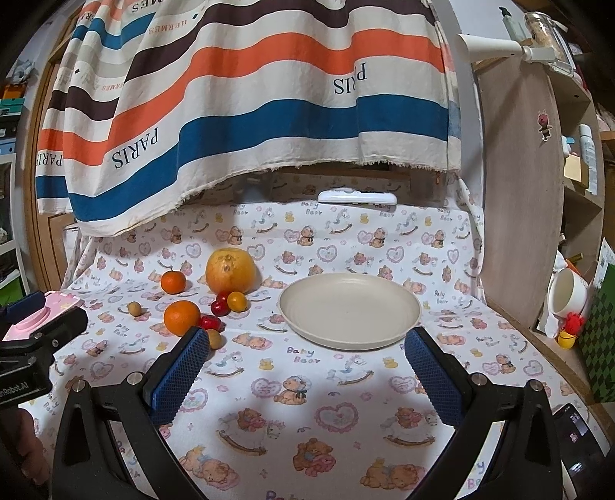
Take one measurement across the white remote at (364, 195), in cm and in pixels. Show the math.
Real span: about 13.7 cm
Edge pixels: (318, 194), (396, 197)
Apparent span = sqrt((396 - 318)^2 + (197 - 194)^2) = 78 px
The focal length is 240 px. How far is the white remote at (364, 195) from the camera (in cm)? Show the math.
Depth = focal length * real span / apparent span = 240 * 13.7 / 78 = 42.2 cm
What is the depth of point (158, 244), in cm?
43.5
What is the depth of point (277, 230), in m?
0.42
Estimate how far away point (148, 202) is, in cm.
35.4
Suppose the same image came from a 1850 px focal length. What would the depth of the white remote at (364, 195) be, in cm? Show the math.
Depth = focal length * real span / apparent span = 1850 * 13.7 / 78 = 324.9 cm
